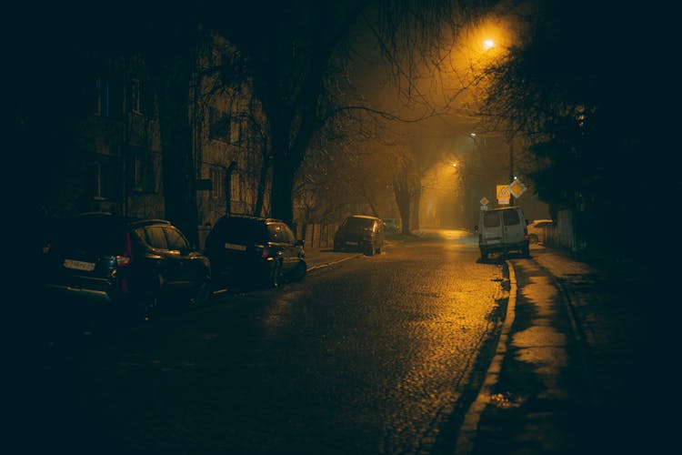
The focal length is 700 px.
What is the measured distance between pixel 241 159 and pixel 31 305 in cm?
2809

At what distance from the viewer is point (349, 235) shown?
33.1m

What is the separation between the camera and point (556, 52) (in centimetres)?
1812

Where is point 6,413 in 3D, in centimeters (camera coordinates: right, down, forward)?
(-268, 149, 560)

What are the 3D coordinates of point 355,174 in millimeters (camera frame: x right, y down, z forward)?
(912, -3442, 45188)

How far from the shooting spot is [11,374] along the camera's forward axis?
702 cm

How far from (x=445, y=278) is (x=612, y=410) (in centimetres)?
1351

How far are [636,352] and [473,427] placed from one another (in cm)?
348

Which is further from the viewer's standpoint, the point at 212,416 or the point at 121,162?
the point at 121,162

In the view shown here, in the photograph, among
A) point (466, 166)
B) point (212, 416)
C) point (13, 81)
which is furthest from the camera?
point (466, 166)

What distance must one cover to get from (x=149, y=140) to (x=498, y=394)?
1021 inches

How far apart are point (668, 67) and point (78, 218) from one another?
1120 cm

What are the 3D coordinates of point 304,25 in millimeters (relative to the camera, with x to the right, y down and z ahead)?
(-1138, -6224, 21578)

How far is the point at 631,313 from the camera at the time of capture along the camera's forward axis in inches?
431

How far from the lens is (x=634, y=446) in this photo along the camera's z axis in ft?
15.7

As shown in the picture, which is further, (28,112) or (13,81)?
(28,112)

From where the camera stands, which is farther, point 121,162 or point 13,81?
point 121,162

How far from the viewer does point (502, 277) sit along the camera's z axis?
65.9 ft

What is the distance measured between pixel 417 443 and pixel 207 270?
9.18 metres

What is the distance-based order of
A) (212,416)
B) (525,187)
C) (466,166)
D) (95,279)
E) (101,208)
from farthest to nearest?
(466,166), (525,187), (101,208), (95,279), (212,416)

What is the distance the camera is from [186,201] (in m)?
16.9

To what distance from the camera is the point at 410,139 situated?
60469 mm

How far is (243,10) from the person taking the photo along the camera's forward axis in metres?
16.6
